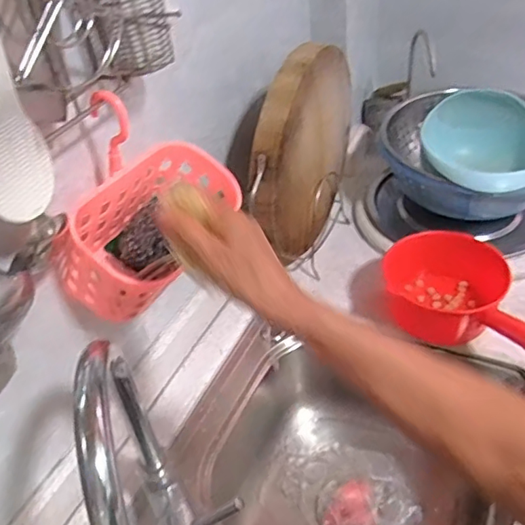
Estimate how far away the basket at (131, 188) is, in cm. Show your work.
Edges: (194, 144), (89, 310)
True size ≈ 19.9 cm
Size in the image = √((194 − 89)² + (310 − 144)²) = 196 px
Focal length ≈ 540 px
Distance from the camera = focal length × true size / size in the image = 540 × 19.9 / 196 = 54.8 cm
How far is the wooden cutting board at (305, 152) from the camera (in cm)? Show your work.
Edges: (326, 44), (284, 264)
True size ≈ 34.7 cm
Size in the image = √((326 − 284)² + (264 − 44)²) = 224 px
Distance from the camera = focal length × true size / size in the image = 540 × 34.7 / 224 = 83.7 cm
